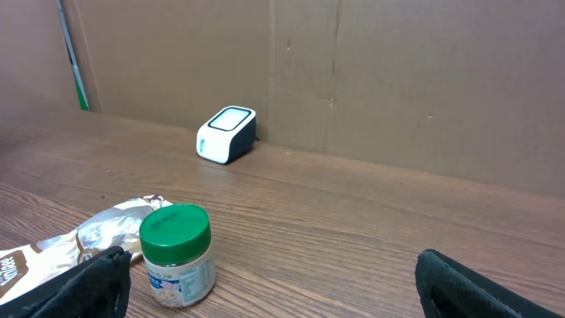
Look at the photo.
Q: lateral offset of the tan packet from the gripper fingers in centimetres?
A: 25.7 centimetres left
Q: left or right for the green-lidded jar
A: Left
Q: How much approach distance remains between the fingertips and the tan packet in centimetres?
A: About 15.0 centimetres
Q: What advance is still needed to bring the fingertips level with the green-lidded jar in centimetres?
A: About 13.9 centimetres
